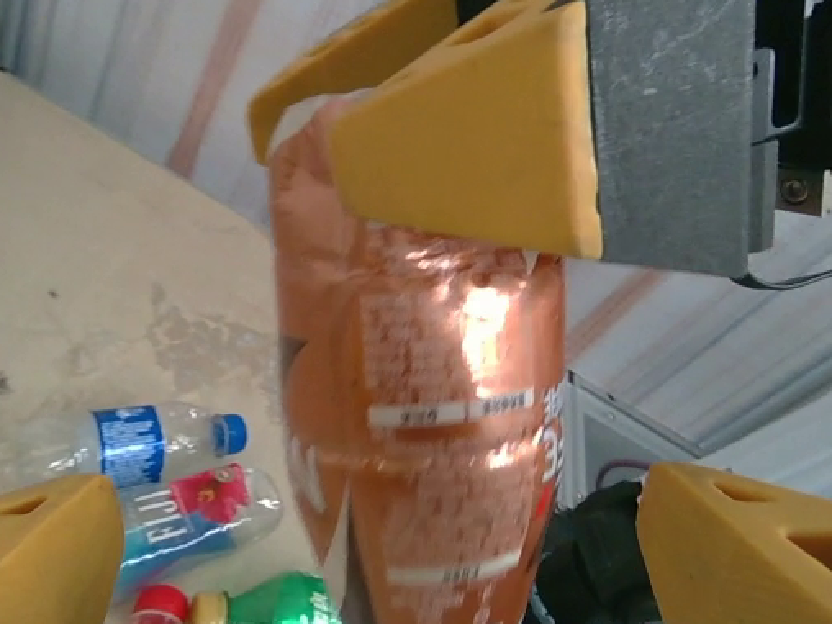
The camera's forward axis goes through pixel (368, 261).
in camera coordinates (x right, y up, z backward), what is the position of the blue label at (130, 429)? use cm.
-15.6, -11.1, -41.7
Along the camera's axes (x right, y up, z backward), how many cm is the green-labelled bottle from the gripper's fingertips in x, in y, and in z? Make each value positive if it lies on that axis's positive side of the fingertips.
-5.1, -18.1, -28.9
